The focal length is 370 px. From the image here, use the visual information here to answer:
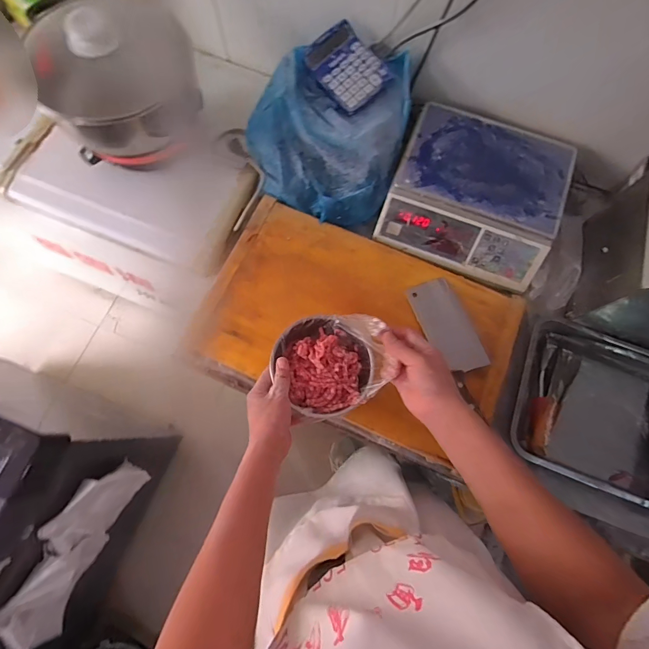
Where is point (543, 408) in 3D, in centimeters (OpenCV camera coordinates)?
(41.1, 15.8, 68.8)

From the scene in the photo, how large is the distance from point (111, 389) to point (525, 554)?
156.7 cm

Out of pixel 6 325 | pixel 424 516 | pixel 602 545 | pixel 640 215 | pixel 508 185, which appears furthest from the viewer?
pixel 6 325

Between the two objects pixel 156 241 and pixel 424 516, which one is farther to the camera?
pixel 156 241

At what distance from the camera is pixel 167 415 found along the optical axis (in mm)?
1480

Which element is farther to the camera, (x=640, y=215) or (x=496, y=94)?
(x=496, y=94)

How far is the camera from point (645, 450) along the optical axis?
708mm

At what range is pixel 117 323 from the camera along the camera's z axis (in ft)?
5.289

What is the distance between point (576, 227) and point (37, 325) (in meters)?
1.987

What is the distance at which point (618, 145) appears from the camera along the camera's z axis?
738 mm

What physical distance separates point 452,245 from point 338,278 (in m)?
0.247

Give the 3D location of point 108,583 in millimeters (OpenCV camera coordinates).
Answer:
(-725, 871, 1230)

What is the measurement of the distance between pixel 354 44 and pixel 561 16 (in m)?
0.366

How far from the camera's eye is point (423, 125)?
770 millimetres

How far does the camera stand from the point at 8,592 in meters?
0.728

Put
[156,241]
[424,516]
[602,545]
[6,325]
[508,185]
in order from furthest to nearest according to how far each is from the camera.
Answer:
[6,325], [156,241], [508,185], [424,516], [602,545]

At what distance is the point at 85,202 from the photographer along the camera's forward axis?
834mm

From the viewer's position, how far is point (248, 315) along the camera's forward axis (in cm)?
73.8

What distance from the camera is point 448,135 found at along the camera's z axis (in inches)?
29.82

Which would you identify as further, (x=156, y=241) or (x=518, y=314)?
(x=156, y=241)

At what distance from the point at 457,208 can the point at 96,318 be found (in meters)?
1.565

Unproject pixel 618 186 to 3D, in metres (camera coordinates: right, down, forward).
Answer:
(0.638, -0.299, 0.793)

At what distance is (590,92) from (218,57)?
82.8cm
